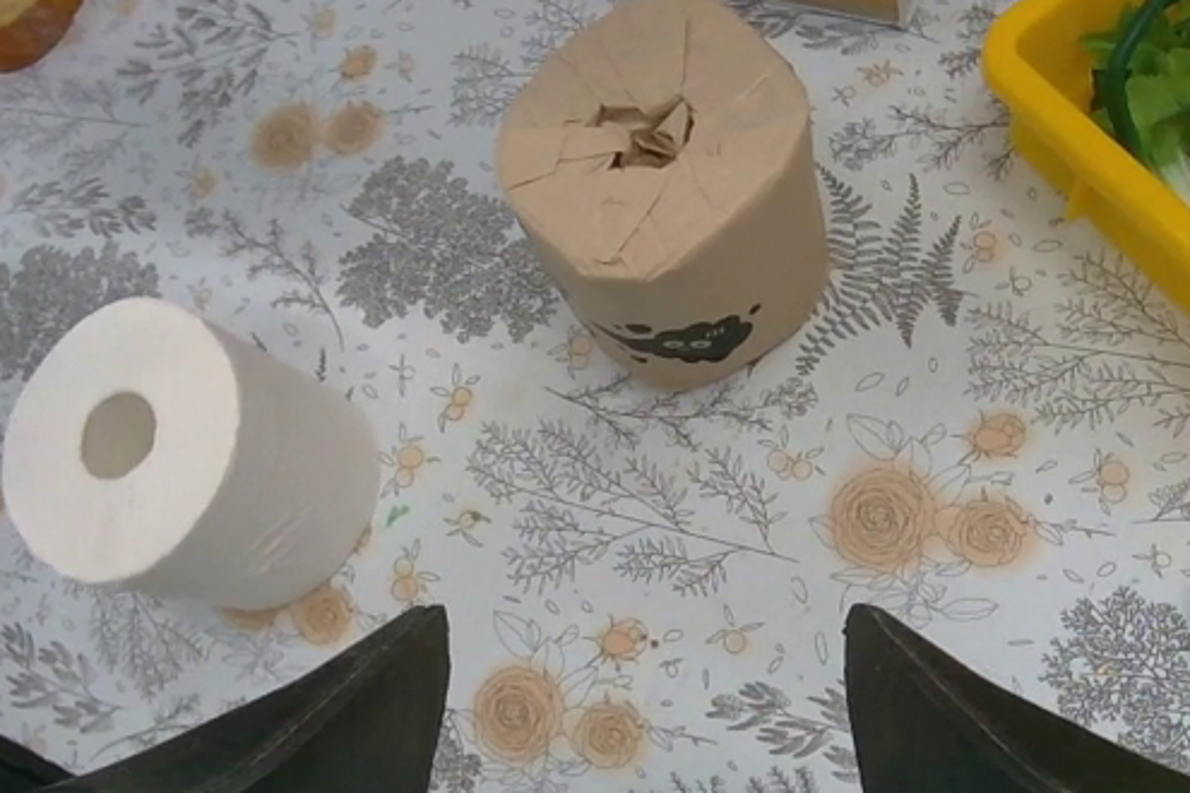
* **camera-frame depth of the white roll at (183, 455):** 34.6 centimeters
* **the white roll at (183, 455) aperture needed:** 10.0 centimeters
